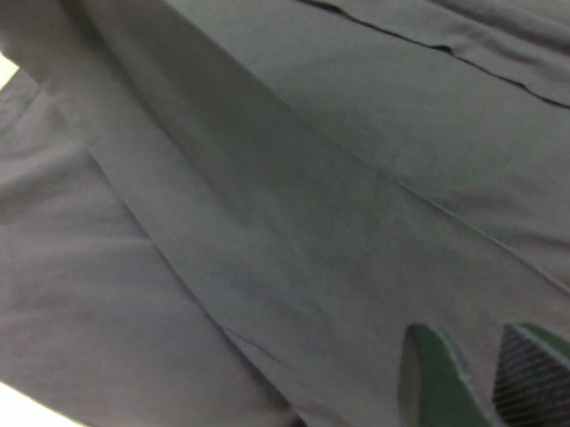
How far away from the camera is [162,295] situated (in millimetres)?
384

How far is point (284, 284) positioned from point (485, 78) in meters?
0.26

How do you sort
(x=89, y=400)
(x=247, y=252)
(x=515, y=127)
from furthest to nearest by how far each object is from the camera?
(x=515, y=127) → (x=247, y=252) → (x=89, y=400)

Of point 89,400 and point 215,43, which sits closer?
point 89,400

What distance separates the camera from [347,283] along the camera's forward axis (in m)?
0.39

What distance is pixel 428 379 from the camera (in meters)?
0.09

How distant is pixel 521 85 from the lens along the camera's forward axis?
48.1 centimetres

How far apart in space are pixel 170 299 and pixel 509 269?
0.25m

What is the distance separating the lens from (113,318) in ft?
1.23

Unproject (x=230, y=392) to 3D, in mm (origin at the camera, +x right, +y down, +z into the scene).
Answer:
(-36, 118, 352)

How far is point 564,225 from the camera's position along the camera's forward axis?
0.41 meters

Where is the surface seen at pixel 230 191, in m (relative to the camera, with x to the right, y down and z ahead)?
(-0.043, -0.017, 0.423)

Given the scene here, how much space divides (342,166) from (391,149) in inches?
1.75

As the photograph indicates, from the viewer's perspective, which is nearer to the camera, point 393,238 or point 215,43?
point 393,238

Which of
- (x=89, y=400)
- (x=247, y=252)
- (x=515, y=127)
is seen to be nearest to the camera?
(x=89, y=400)

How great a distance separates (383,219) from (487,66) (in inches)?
7.43

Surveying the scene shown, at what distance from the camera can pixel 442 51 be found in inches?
19.53

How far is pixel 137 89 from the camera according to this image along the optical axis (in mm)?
468

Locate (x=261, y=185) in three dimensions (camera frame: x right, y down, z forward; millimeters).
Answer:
(-19, -22, 427)

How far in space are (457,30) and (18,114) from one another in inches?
15.73

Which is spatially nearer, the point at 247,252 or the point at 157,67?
the point at 247,252

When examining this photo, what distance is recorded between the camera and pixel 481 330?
1.232ft

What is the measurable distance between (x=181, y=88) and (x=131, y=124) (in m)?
0.05
